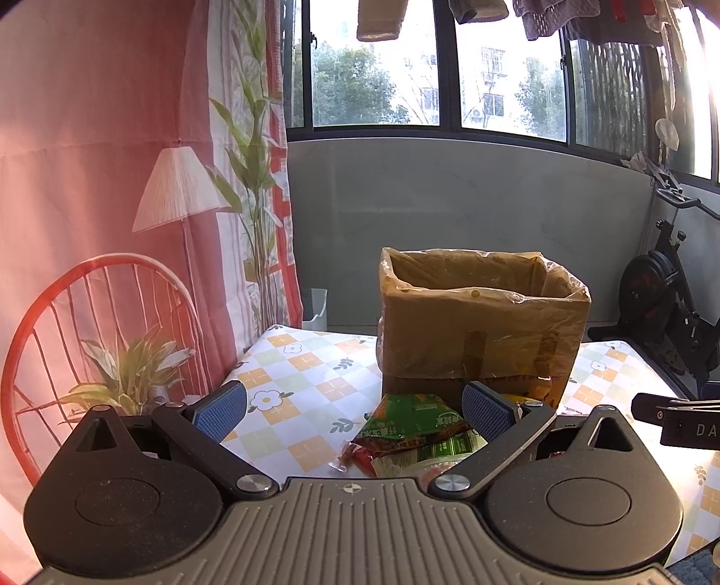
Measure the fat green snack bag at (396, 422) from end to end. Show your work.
Real size ~ 11.0 cm
Endpoints: (360, 430), (453, 410)
Size in pixels = sqrt((453 - 360)**2 + (430 - 410)**2) = 95 px
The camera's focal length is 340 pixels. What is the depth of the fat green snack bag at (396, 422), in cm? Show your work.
Depth = focal length * real size / size in pixels = 340 * 11.0 / 95 = 39.4 cm
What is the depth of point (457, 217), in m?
1.55
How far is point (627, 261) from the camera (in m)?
1.54
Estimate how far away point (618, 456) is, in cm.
5.5
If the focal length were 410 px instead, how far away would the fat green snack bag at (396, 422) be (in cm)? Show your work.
Depth = focal length * real size / size in pixels = 410 * 11.0 / 95 = 47.5 cm
